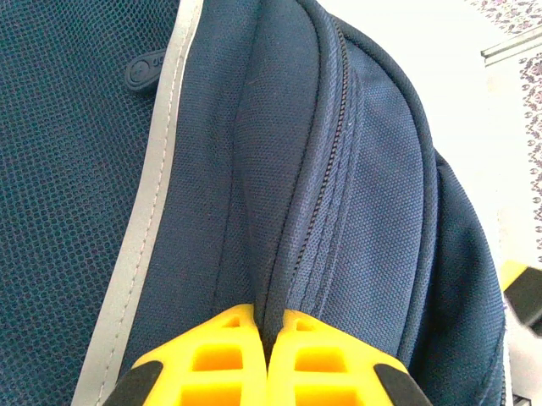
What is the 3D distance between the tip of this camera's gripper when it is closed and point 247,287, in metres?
0.013

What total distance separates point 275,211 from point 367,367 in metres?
0.039

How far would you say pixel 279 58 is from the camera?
0.313 ft

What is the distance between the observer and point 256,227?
85mm

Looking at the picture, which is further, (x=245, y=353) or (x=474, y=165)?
(x=474, y=165)

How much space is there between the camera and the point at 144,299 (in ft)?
0.370

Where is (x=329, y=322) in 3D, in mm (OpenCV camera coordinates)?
(18, 32, 91)

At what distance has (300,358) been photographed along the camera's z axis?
0.070 meters

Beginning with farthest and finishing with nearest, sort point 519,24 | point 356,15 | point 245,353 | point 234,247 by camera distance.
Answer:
point 519,24
point 356,15
point 234,247
point 245,353

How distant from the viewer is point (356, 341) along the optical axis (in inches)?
2.85

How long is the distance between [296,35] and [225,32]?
0.037m

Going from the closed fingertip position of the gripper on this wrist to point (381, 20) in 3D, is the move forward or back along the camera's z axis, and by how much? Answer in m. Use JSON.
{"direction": "forward", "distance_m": 0.402}

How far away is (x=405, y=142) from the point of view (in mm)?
109

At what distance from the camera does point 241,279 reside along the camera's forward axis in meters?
0.102

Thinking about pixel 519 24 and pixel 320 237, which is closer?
pixel 320 237

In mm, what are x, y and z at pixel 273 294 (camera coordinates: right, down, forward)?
(2, 21, 78)

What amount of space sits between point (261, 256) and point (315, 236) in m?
0.014

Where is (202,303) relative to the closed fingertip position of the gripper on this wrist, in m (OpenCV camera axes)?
(-0.021, -0.003, 0.013)

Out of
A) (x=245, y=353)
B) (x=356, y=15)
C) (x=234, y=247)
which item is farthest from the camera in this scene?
(x=356, y=15)

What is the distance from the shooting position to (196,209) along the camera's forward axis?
0.371 ft

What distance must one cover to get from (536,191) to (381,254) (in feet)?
2.481

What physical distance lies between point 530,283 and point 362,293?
0.317m

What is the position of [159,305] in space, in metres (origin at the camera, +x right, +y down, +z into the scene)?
(-0.035, 0.033, 0.111)

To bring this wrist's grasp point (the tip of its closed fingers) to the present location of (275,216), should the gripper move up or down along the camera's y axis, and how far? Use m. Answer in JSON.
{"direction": "up", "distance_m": 0.032}

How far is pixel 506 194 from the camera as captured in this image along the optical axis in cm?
69.2

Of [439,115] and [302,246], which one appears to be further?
[439,115]

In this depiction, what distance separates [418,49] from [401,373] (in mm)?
614
